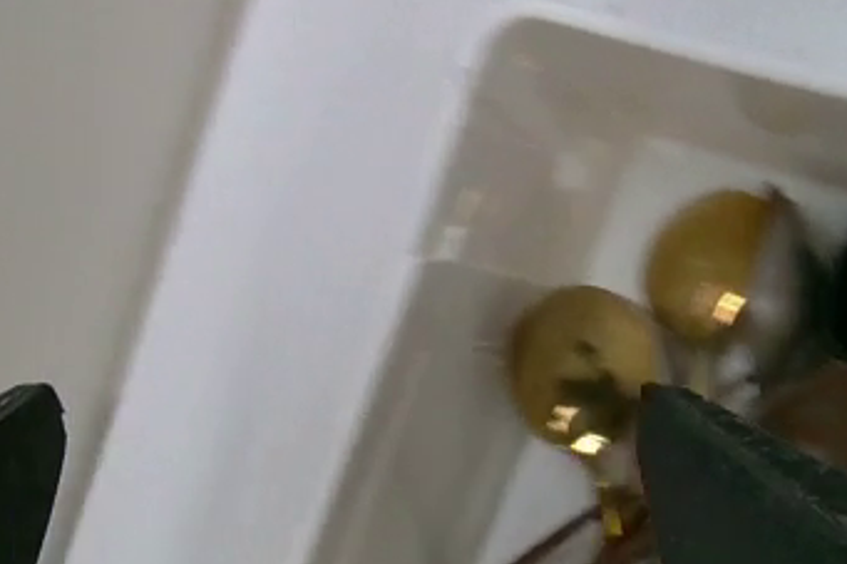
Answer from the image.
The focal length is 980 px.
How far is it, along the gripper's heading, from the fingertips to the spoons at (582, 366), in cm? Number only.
6.1

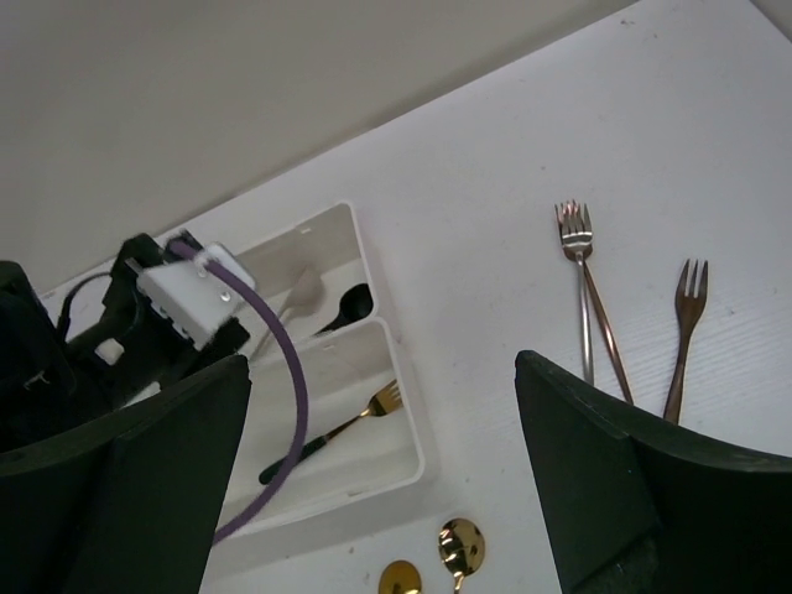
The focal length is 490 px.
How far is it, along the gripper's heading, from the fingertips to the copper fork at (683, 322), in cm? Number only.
17.2

